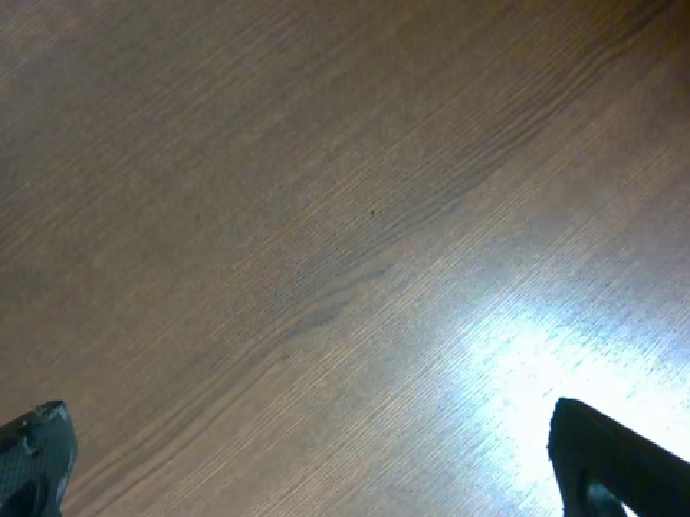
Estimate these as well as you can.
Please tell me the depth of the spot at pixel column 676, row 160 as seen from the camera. Roughly 409 mm.
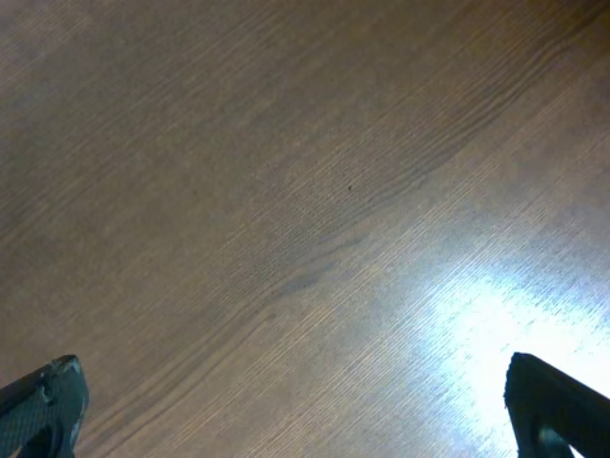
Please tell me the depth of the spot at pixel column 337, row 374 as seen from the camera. Roughly 335 mm.
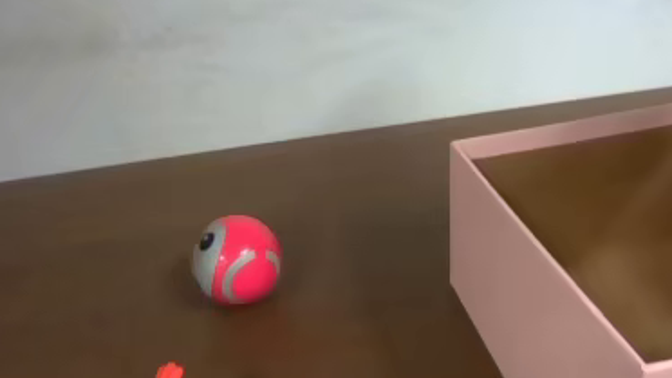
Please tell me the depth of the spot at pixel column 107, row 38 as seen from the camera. Roughly 573 mm.
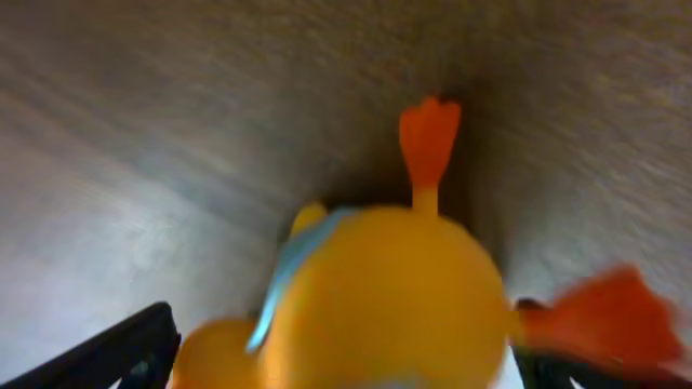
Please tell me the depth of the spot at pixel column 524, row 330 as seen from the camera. Roughly 88 mm.
